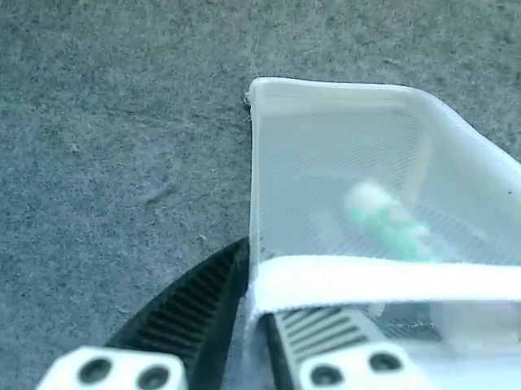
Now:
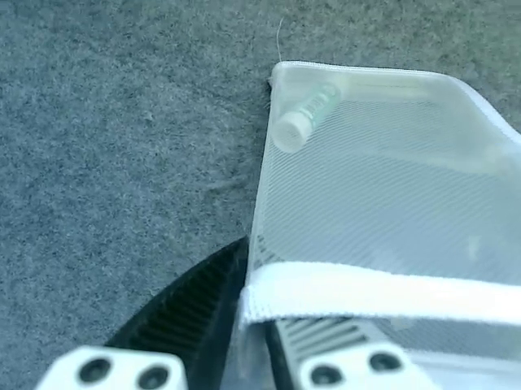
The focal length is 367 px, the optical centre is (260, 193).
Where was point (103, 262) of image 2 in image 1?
[70, 292]
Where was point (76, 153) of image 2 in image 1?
[18, 199]
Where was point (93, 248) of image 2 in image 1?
[57, 281]
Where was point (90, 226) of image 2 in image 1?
[49, 262]
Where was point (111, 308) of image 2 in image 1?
[87, 332]
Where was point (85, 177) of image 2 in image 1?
[32, 218]
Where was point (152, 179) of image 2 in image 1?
[93, 205]
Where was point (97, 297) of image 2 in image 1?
[73, 326]
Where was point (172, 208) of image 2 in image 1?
[119, 226]
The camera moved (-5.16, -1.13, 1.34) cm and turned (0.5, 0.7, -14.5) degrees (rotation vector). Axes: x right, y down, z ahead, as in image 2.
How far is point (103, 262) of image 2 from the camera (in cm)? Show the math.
In image 1: (70, 292)
Lens distortion: small
Without the rotation = (70, 292) rotated by (-0.5, -0.7, 14.5) degrees = (45, 244)
Shift in x = 45 - 103 = -58 px
Pixels from centre = 45 - 260 = -215 px
Depth = (focal length * move right - pixels from centre * move ahead) / shift = (367 * (-5.16) - (-215) * 1.34) / (-58) = (-1893.72 - (-288.1)) / (-58) = -1605.62 / (-58) = 27.7 cm
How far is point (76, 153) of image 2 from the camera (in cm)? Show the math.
In image 1: (18, 199)
Lens distortion: small
Without the rotation = (18, 199) rotated by (-0.5, -0.7, 14.5) degrees = (18, 140)
Shift in x = 18 - 76 = -58 px
Pixels from centre = 18 - 260 = -242 px
Depth = (focal length * move right - pixels from centre * move ahead) / shift = (367 * (-5.16) - (-242) * 1.34) / (-58) = (-1893.72 - (-324.28)) / (-58) = -1569.44 / (-58) = 27.1 cm
